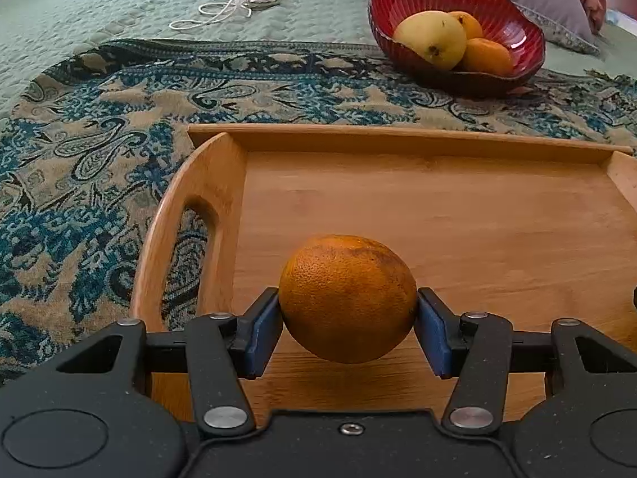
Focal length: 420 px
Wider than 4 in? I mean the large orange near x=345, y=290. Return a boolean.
False
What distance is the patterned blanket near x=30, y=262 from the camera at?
7.5 in.
